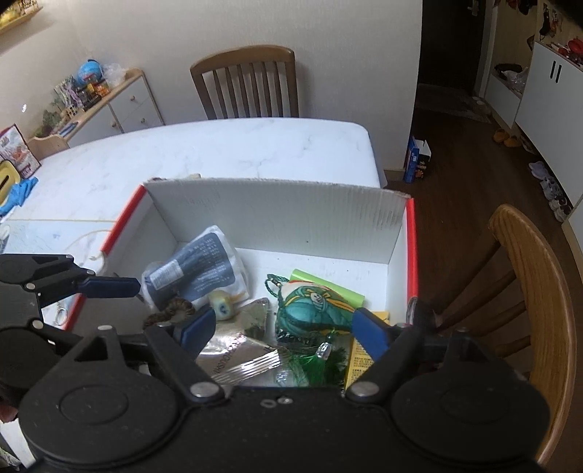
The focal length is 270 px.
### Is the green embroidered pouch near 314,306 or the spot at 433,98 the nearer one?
the green embroidered pouch near 314,306

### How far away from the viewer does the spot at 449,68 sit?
1885 mm

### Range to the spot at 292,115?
1097 mm

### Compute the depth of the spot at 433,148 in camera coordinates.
1581 mm

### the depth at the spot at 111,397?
44 mm

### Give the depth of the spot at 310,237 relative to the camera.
289 mm

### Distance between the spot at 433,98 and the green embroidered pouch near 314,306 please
2668 mm

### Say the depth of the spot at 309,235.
288 mm

